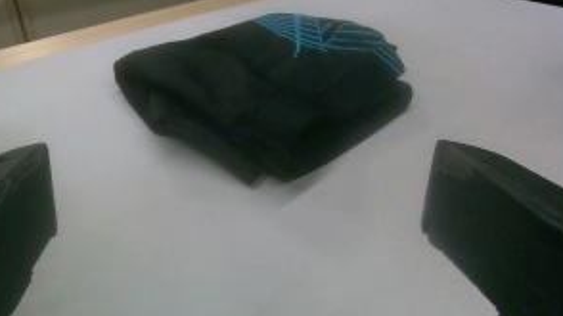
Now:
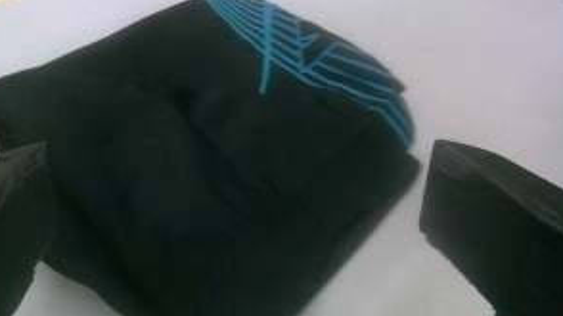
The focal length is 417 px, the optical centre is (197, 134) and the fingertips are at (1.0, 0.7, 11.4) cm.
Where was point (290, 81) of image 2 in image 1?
[313, 51]
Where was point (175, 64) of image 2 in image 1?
[236, 48]
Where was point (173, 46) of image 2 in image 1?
[234, 40]
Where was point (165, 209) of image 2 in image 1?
[235, 93]
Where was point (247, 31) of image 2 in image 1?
[284, 32]
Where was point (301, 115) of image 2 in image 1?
[321, 62]
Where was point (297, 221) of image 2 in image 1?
[319, 101]
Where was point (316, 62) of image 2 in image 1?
[331, 38]
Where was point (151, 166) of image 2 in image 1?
[225, 79]
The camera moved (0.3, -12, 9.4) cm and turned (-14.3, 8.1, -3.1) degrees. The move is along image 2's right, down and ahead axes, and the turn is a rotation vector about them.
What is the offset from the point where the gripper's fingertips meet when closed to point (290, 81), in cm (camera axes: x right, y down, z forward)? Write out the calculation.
In image 1: (313, 51)
Lens distortion: small
Corrected for the turn = (313, 51) rotated by (14.3, -8.1, 3.1) degrees = (266, -56)
Disparity in y = -56 − 81 = -137 px
Pixels from centre = -56 − 134 = -190 px
Depth = (focal length × move down − pixels from centre × move ahead) ÷ disparity = (417 × (-12) − (-190) × 9.4) ÷ (-137) = (-5004 − (-1786)) ÷ (-137) = -3218 ÷ (-137) = 23.5 cm
Right of the camera = (x − centre x) × depth ÷ focal length = (290 − 197) × 23.5 ÷ 417 = 5.2 cm
Down from the camera = (y − centre y) × depth ÷ focal length = (81 − 134) × 23.5 ÷ 417 = -3.0 cm
From the fingertips = (right, down, depth) − fingertips = (5.2, -3.0, 23.5) − (1.0, 0.7, 11.4) = (4.2, -3.7, 12.1) cm
If I closed now, would that point be between the fingertips? no
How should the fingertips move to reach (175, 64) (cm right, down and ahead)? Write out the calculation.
In image 1: (236, 48)
Lens distortion: small
Corrected for the turn = (236, 48) rotated by (14.3, -8.1, 3.1) degrees = (185, -68)
Disparity in y = -68 − 64 = -132 px
Pixels from centre = -68 − 134 = -202 px
Depth = (focal length × move down − pixels from centre × move ahead) ÷ disparity = (417 × (-12) − (-202) × 9.4) ÷ (-132) = (-5004 − (-1898.8)) ÷ (-132) = -3105.2 ÷ (-132) = 23.5 cm
Right of the camera = (x − centre x) × depth ÷ focal length = (175 − 197) × 23.5 ÷ 417 = -1.2 cm
Down from the camera = (y − centre y) × depth ÷ focal length = (64 − 134) × 23.5 ÷ 417 = -3.9 cm
From the fingertips = (right, down, depth) − fingertips = (-1.2, -3.9, 23.5) − (1.0, 0.7, 11.4) = (-2.2, -4.6, 12.1) cm
If I closed now, would that point be between the fingertips? no
